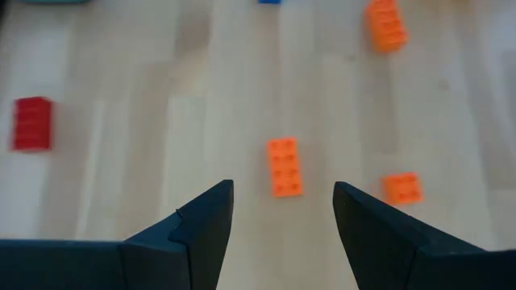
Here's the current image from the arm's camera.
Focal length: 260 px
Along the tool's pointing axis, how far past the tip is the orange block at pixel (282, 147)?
7.1 in
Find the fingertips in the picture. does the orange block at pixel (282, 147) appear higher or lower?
higher
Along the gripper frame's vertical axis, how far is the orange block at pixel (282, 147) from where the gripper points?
down by 1.8 in
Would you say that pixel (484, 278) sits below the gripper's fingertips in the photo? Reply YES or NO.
YES
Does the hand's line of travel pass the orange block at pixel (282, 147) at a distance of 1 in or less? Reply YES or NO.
NO
